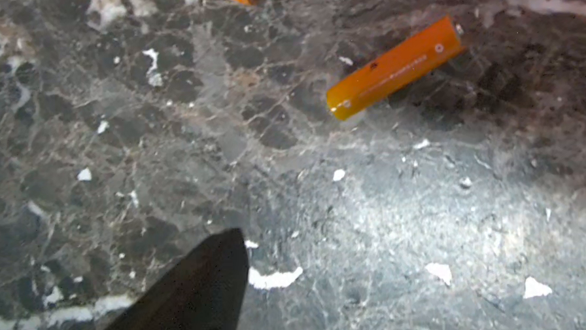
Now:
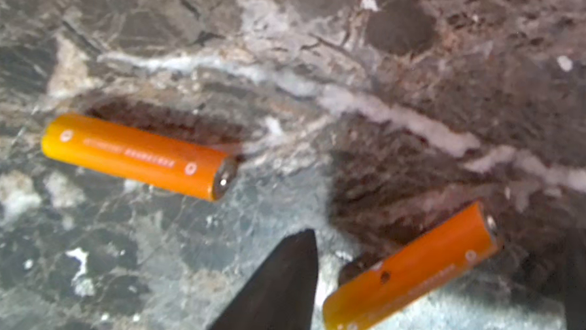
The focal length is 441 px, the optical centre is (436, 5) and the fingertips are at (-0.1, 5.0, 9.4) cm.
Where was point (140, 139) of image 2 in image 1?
out of view
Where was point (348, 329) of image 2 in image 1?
[344, 106]
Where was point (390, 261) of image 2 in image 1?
[378, 57]
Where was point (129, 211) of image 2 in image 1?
[188, 20]
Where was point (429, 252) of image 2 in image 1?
[407, 47]
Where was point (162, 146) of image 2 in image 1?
out of view
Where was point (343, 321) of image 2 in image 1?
[340, 101]
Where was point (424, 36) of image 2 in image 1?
out of view
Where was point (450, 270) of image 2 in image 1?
[423, 59]
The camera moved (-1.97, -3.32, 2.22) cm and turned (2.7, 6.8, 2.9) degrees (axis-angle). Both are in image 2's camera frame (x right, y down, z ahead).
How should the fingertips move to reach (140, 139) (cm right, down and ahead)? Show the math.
Same point in image 1: out of view, so can't triangulate
Depth by eye: about 10.3 cm
Right of the camera: about -6.9 cm
Down from the camera: about 2.9 cm
From the fingertips = (right, down, depth) - fingertips = (-6.9, 2.9, 10.3) - (-0.1, 5.0, 9.4) = (-6.8, -2.1, 0.9) cm
Would the fingertips close on that exact spot? no
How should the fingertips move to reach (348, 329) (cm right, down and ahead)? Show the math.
Same point in image 1: (344, 106)
Lens distortion: small
Without the rotation = (344, 106) rotated by (-2.7, -6.8, -2.9) degrees = (292, 138)
Parallax in y = 138 - 329 = -191 px
Pixels from centre = 138 - 5 = 133 px
Depth = (focal length * move down - pixels from centre * move ahead) / parallax = (441 * (-3.32) - 133 * 2.22) / (-191) = (-1464.12 - 295.26) / (-191) = -1759.38 / (-191) = 9.2 cm
Right of the camera: about -1.8 cm
Down from the camera: about 6.3 cm
From the fingertips = (right, down, depth) - fingertips = (-1.8, 6.3, 9.2) - (-0.1, 5.0, 9.4) = (-1.7, 1.3, -0.2) cm
Would the fingertips close on that exact spot? maybe
